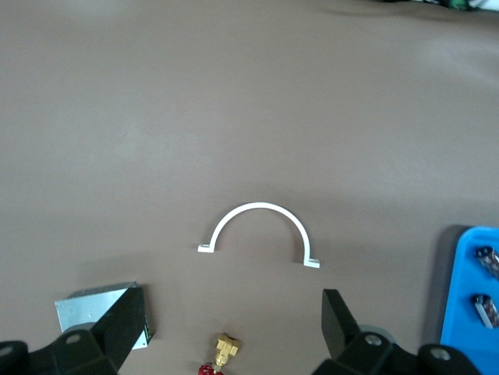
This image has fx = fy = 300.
The white curved clamp at pixel (x=309, y=262) sideways from the fingers: how far?
Options: 10.2 centimeters to the right | 10.2 centimeters to the left
10.2 centimeters to the right
Can you tell how far the white curved clamp at pixel (x=309, y=262) is from the camera?
Options: 48.6 centimeters | 80.6 centimeters
48.6 centimeters
